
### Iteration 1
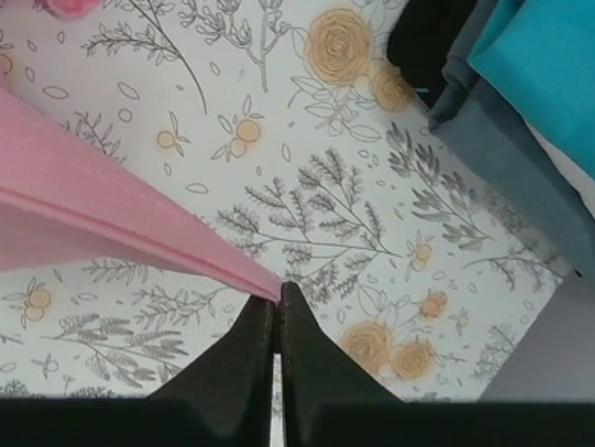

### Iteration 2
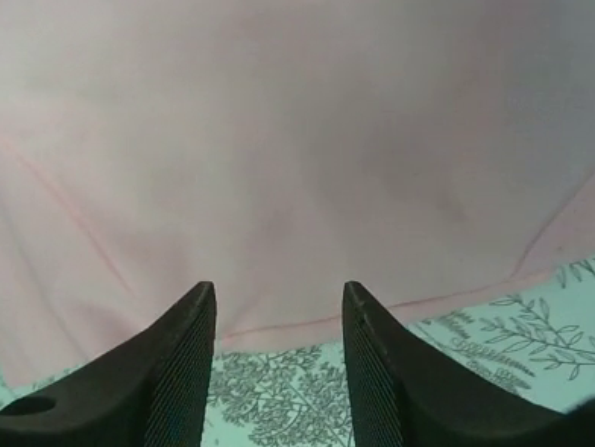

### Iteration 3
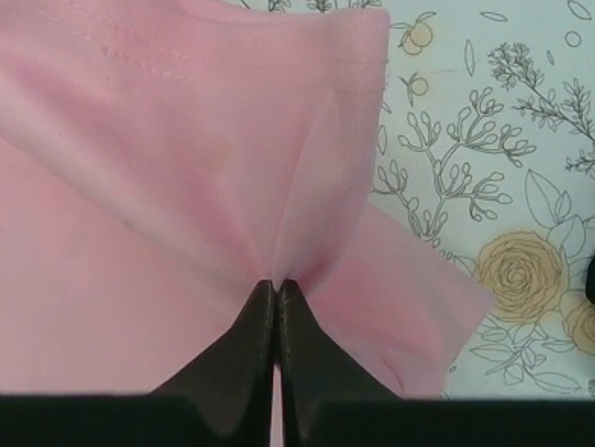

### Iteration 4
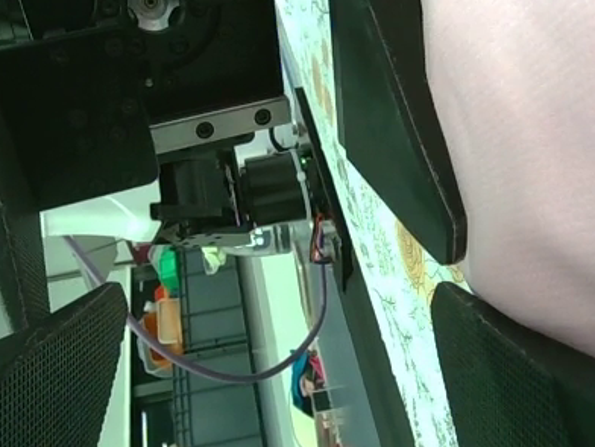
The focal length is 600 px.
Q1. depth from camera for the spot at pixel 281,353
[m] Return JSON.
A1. {"answer_m": 2.540}

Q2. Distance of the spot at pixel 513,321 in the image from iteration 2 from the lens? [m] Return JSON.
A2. {"answer_m": 0.191}

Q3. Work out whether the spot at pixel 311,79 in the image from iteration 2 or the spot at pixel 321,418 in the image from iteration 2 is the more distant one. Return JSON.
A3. {"answer": "spot at pixel 321,418 in the image from iteration 2"}

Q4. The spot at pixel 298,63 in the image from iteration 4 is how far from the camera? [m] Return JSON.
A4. {"answer_m": 0.531}

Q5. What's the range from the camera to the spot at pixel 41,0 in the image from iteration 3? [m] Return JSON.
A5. {"answer_m": 0.195}

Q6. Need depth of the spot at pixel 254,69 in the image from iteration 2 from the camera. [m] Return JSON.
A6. {"answer_m": 0.174}

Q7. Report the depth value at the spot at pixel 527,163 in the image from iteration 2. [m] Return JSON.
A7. {"answer_m": 0.164}

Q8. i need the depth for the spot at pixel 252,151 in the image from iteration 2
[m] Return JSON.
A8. {"answer_m": 0.187}

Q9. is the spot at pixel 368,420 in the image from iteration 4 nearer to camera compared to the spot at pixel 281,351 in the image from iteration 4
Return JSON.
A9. {"answer": true}

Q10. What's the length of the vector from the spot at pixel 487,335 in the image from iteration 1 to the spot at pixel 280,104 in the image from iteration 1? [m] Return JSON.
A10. {"answer_m": 0.224}

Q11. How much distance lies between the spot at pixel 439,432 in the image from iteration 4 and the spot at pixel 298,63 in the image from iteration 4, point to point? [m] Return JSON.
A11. {"answer_m": 0.358}

